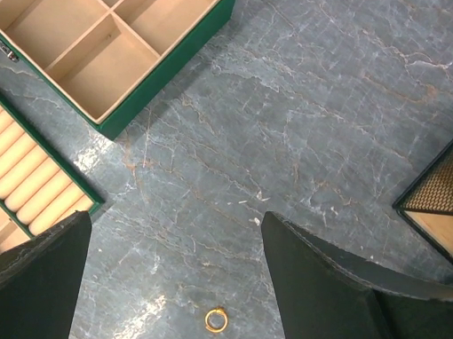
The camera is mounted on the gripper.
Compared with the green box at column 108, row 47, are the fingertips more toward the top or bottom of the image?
bottom
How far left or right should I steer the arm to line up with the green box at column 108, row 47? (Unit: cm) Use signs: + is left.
6.6
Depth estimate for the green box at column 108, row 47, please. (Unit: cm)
34.2
